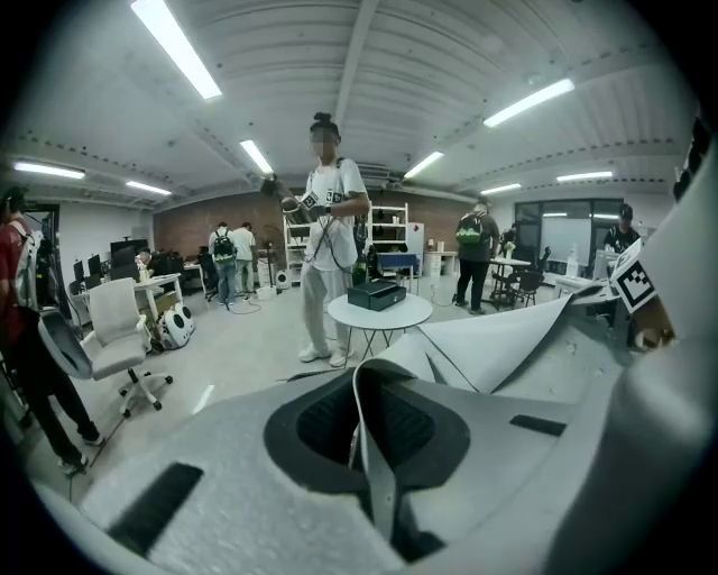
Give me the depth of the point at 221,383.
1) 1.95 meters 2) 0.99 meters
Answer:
2) 0.99 meters
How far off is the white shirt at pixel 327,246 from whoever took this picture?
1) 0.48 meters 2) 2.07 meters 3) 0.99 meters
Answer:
3) 0.99 meters
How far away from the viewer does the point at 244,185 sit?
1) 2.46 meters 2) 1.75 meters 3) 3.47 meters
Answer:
3) 3.47 meters
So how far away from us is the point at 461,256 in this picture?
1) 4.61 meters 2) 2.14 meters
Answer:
2) 2.14 meters
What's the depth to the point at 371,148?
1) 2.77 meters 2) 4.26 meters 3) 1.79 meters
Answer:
1) 2.77 meters
